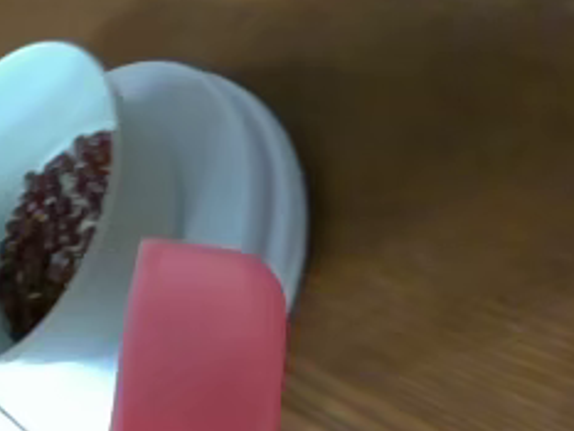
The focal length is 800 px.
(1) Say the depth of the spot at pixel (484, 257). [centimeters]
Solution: 26.4 centimeters
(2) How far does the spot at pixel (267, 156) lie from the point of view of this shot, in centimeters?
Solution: 28.8 centimeters
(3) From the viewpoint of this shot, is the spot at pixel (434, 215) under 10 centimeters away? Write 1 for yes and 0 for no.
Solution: 0
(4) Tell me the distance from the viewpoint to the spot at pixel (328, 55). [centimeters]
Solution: 32.4 centimeters
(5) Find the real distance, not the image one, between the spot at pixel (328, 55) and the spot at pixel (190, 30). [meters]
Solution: 0.079 meters
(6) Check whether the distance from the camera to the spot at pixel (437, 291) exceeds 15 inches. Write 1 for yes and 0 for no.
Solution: 0
